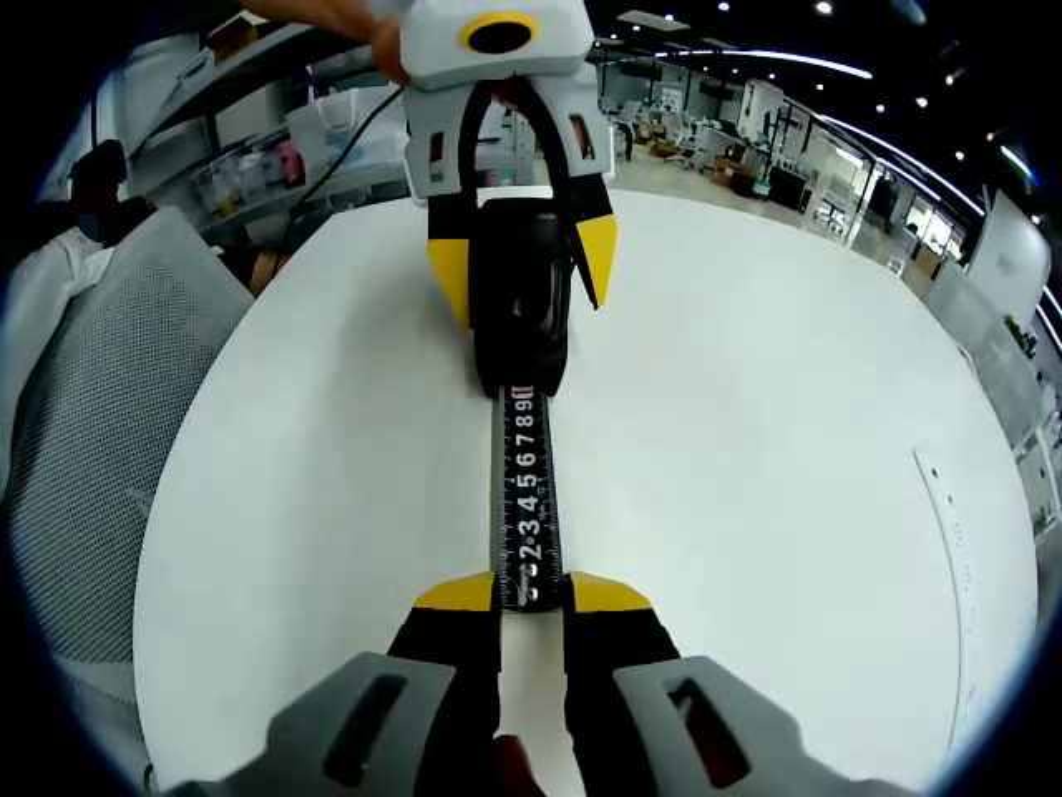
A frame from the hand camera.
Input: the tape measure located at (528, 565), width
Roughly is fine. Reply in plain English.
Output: A gripper closing on the tape measure located at (528, 565) needs an opening of about 2 centimeters.
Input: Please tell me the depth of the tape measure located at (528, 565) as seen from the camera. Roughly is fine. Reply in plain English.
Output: From where the picture was taken, the tape measure located at (528, 565) is about 12 centimeters away.
